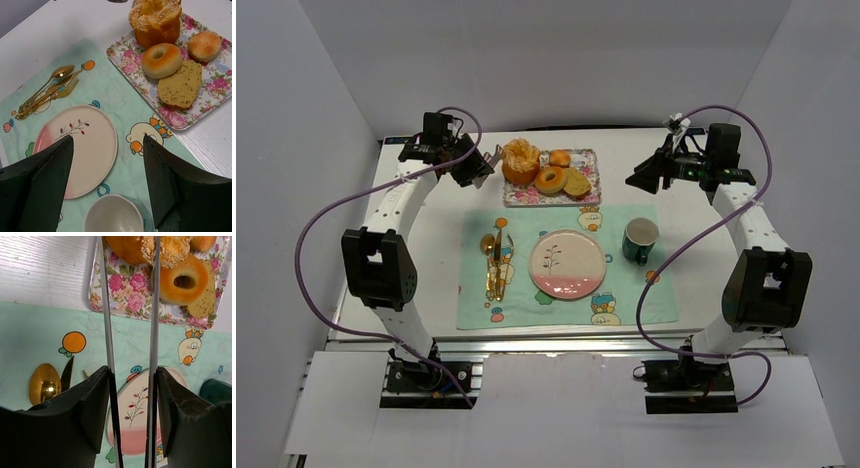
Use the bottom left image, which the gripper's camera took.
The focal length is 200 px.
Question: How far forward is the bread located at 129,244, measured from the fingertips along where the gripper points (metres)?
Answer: 0.169

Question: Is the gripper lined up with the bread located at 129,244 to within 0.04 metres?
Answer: yes

